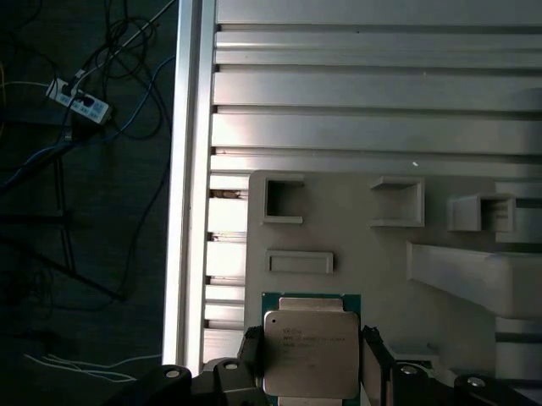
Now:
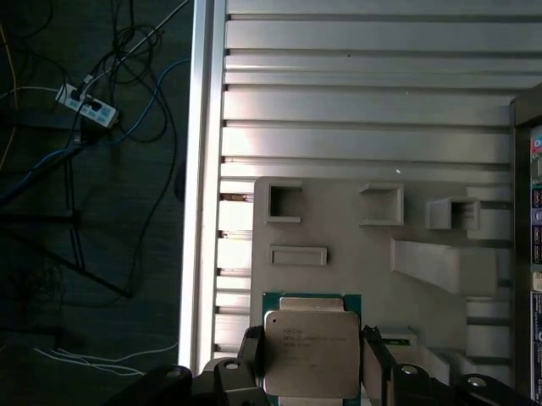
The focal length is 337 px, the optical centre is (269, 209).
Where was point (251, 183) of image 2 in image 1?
[246, 177]
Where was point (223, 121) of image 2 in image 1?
[213, 106]
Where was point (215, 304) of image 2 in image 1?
[204, 317]
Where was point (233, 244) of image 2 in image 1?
[224, 248]
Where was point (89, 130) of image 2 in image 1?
[81, 127]
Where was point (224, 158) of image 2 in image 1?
[215, 149]
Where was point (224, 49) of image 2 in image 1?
[215, 25]
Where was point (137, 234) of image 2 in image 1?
[131, 235]
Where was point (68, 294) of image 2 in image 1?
[58, 297]
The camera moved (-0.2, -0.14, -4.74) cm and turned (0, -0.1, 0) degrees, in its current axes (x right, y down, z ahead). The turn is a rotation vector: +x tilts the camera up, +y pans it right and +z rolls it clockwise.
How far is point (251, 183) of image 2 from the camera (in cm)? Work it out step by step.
In image 1: (246, 177)
Lens distortion: small
Without the rotation = (246, 177) rotated by (0, 0.1, 0) degrees = (247, 177)
Shift in y = 177 − 183 = -6 px, too small to triangulate
Estimated depth ≈ 35.9 cm
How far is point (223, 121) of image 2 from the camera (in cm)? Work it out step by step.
In image 1: (213, 106)
Lens distortion: small
Without the rotation = (213, 106) rotated by (0, 0.1, 0) degrees = (214, 106)
Shift in y = 106 − 121 = -15 px
Pixels from centre = 106 − 209 = -103 px
Depth = (focal length × move down − pixels from centre × move ahead) ÷ shift = (337 × (-0.14) − (-103) × (-4.74)) ÷ (-15) = (-47.18 − 488.22) ÷ (-15) = -535.4 ÷ (-15) = 35.7 cm
